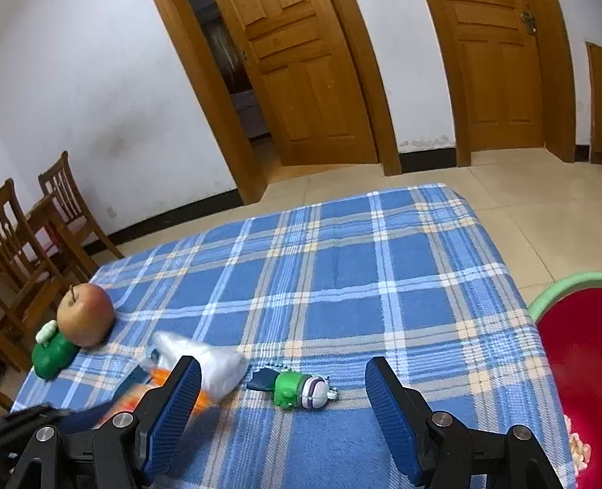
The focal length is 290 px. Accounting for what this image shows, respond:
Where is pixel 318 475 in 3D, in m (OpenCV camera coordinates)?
(0.010, 0.113, 0.112)

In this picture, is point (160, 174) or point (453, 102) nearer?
point (453, 102)

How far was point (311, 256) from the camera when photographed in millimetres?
263

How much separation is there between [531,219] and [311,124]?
4.740 ft

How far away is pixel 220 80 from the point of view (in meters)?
1.52

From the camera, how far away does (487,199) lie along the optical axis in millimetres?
1193

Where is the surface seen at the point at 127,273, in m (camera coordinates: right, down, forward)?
(-0.245, 0.034, 0.361)

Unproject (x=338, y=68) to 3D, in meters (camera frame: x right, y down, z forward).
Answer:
(0.233, -1.051, 1.506)

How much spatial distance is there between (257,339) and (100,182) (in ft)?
7.29

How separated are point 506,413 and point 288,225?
0.27 meters

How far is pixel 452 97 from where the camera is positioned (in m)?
1.29

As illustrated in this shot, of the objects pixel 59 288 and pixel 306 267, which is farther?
pixel 59 288

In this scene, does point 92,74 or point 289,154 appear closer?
point 92,74

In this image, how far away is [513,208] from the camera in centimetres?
108.5

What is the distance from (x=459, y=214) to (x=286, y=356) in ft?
0.67

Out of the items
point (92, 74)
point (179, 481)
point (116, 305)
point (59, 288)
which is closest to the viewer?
point (179, 481)

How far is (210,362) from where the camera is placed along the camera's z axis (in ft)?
0.52

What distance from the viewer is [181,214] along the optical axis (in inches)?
76.37

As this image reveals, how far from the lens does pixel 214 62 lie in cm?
145.1

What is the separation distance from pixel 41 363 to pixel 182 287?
0.670 feet

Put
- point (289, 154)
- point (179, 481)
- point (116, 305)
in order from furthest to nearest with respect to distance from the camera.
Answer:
point (289, 154) > point (116, 305) > point (179, 481)

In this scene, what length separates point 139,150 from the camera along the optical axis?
1.65 meters

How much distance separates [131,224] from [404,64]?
2132 millimetres
